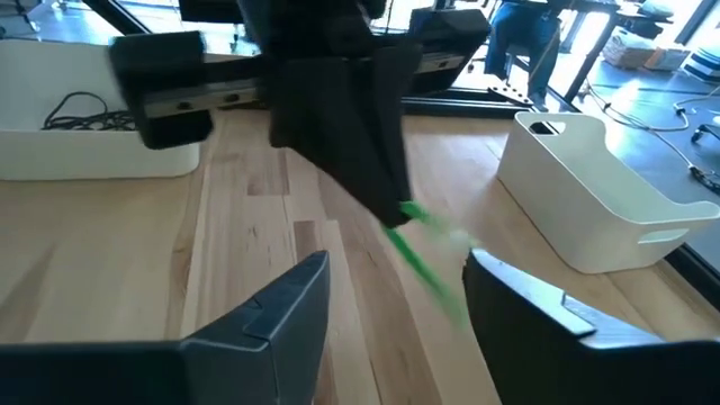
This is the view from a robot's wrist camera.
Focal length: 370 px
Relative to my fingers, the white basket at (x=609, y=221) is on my right.
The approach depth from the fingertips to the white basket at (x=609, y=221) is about 20 cm.
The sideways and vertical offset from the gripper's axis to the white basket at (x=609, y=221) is 21 cm to the right and 7 cm down.
